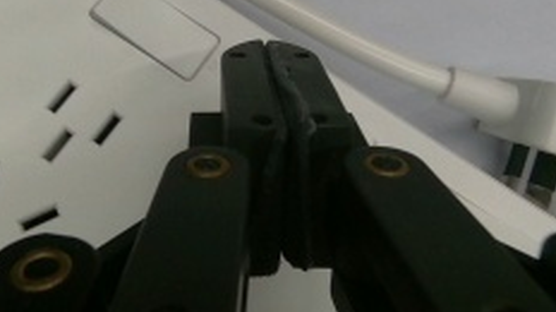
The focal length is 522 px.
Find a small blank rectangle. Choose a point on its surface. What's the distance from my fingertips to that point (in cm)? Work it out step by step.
Where the fingertips would meet: pixel (276, 90), depth ~ 11.2 cm
Small blank rectangle: pixel (154, 27), depth ~ 12.5 cm
Ahead = object depth - fingertip depth = 12.5 - 11.2 = 1.3 cm
Right of the fingertips ~ -2.8 cm
Down from the fingertips ~ -1.5 cm
Total distance = sqrt(ahead**2 + right**2 + down**2) = sqrt(1.3**2 + (-2.8)**2 + (-1.5)**2) = 3.4 cm
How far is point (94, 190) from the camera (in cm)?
11.1
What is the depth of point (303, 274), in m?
0.104
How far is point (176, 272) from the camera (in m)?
0.055
